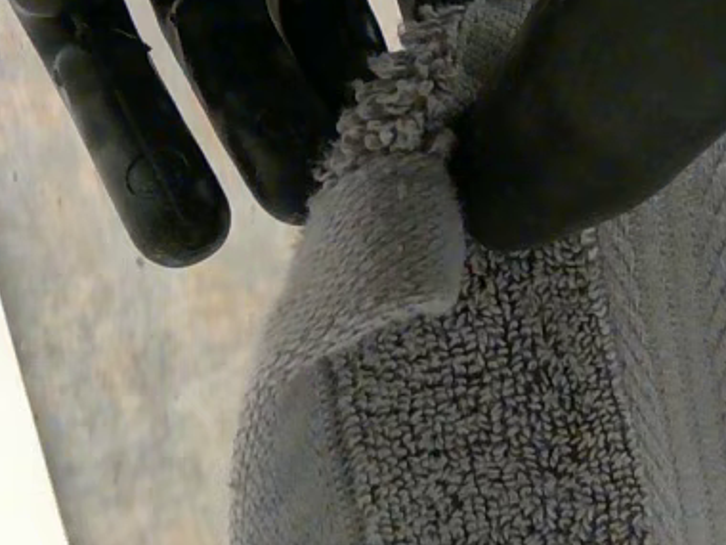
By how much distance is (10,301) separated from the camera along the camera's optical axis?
666 millimetres

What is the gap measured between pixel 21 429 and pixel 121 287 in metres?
0.139

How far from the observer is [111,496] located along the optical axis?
0.654 metres

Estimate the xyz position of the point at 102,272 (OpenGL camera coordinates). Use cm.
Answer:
(-22.9, 0.0, -67.0)

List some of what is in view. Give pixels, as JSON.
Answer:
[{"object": "towel", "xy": [646, 452]}]

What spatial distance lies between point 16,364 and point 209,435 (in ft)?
0.575

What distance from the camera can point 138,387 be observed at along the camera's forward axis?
26.08 inches

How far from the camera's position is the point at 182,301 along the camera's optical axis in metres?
0.670

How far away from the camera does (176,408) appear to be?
662mm

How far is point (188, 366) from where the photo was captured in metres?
0.665

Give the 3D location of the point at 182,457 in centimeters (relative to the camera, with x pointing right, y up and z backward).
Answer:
(-15.5, -15.9, -65.8)

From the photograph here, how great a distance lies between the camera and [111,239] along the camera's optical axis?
67.2 cm

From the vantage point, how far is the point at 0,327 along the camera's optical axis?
2.138 feet
